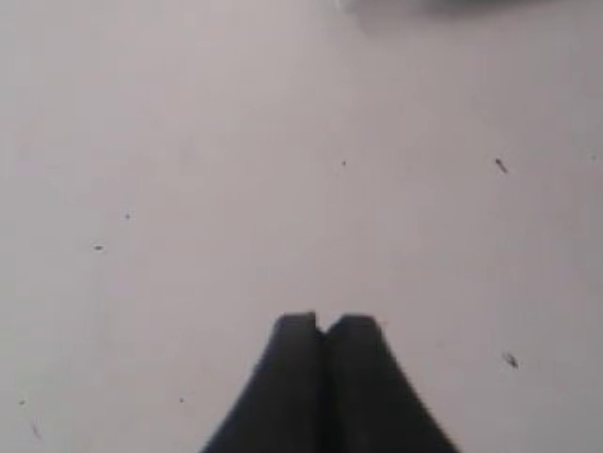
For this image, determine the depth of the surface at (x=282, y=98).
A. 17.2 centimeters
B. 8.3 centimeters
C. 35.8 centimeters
C.
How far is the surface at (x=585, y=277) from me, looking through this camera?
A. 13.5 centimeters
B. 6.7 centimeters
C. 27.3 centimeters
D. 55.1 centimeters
C.
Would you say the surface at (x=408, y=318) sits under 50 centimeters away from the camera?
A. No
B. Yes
B.
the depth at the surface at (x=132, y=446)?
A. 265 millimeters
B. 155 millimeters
A.
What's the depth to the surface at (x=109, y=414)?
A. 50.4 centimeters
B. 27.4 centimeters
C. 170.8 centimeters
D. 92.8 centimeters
B.
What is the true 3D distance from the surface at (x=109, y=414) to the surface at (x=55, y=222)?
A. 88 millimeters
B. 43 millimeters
A.
